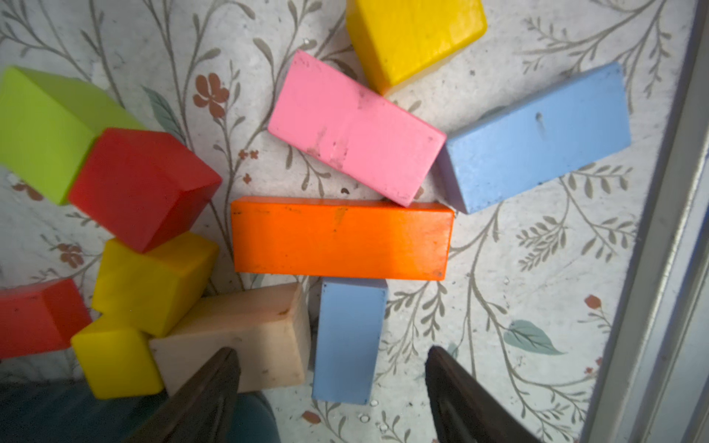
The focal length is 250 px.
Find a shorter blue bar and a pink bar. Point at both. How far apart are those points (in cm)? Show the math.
Shorter blue bar: at (349, 336), depth ≈ 11.3 cm
Pink bar: at (353, 129), depth ≈ 9.1 cm
Difference in the image plane ≈ 8.1 cm
Depth difference = 11.3 - 9.1 = 2.2 cm
Distance = √(difference in the image plane² + depth difference²) = √(8.1² + 2.2²) = 8.4 cm
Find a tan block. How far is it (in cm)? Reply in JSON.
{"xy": [245, 333], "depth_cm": 9.3}
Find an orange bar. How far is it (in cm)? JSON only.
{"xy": [341, 238], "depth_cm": 10.2}
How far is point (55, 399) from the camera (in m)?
0.117
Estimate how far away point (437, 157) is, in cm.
10.2
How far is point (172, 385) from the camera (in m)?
0.098
